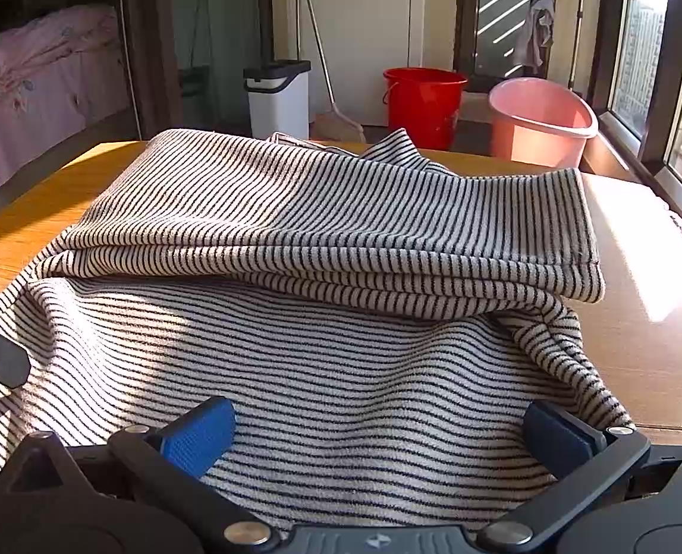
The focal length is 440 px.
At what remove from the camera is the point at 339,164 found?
246mm

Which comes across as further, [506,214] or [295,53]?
[295,53]

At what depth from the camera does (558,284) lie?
16.0 centimetres

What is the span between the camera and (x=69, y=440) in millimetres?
128

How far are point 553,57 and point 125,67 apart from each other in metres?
1.68

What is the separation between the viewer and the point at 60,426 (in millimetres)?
130

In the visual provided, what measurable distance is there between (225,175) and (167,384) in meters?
0.13

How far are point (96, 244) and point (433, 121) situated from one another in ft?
5.29

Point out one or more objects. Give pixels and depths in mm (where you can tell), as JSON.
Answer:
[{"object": "table", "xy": [671, 311], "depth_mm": 191}, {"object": "pink basin", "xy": [543, 121]}, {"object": "white bin", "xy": [279, 97], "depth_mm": 1491}, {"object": "red bucket", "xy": [424, 103], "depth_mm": 1584}]

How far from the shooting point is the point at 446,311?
0.17 meters

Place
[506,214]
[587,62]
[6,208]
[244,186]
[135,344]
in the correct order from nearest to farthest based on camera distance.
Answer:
1. [135,344]
2. [506,214]
3. [244,186]
4. [6,208]
5. [587,62]

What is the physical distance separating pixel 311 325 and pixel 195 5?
6.493 ft

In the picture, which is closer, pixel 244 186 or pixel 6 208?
pixel 244 186

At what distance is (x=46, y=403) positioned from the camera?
0.437ft

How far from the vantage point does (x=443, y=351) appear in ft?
0.53

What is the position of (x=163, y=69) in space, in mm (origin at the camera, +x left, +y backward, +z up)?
(549, -1168, 629)

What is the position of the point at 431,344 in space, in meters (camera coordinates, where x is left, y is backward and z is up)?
(-0.035, -0.166, -0.026)

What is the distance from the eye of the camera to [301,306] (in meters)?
0.19
